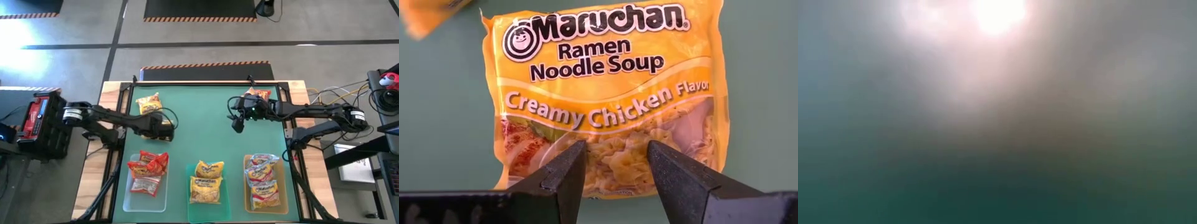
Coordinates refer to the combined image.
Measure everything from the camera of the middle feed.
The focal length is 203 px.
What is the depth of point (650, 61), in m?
0.096
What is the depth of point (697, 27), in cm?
9.5
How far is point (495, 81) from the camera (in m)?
0.103
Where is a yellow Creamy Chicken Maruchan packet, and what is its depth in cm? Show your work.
Pixel: (605, 93)
Endpoints: (495, 111), (727, 91)
Size in pixels = √((727 − 495)² + (111 − 91)²) = 233 px
True size ≈ 12.1 cm
Distance = focal length × true size / size in pixels = 203 × 12.1 / 233 = 10.5 cm
